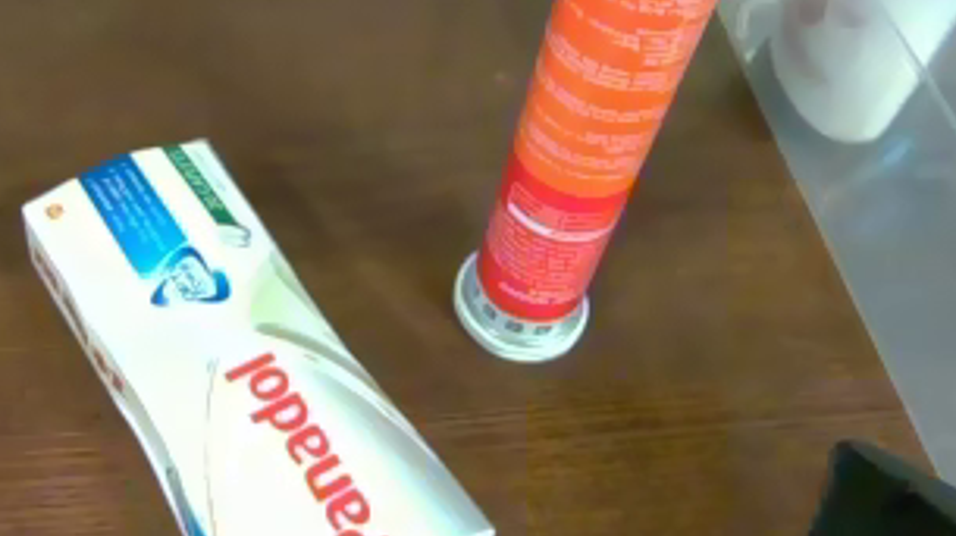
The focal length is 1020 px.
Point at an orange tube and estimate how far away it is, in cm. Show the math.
Pixel: (619, 79)
Endpoints: (536, 62), (670, 107)
Apparent size = sqrt((670 - 536)**2 + (107 - 62)**2) = 141 px
Physical size ~ 2.7 cm
Distance from the camera = focal length * physical size / apparent size = 1020 * 2.7 / 141 = 19.5 cm
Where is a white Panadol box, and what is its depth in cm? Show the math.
Pixel: (249, 418)
Endpoints: (146, 453), (346, 348)
Apparent size = sqrt((346 - 146)**2 + (453 - 348)**2) = 226 px
Physical size ~ 4.7 cm
Distance from the camera = focal length * physical size / apparent size = 1020 * 4.7 / 226 = 21.2 cm
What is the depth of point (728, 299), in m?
0.276
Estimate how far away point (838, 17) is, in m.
0.293
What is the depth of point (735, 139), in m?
0.317
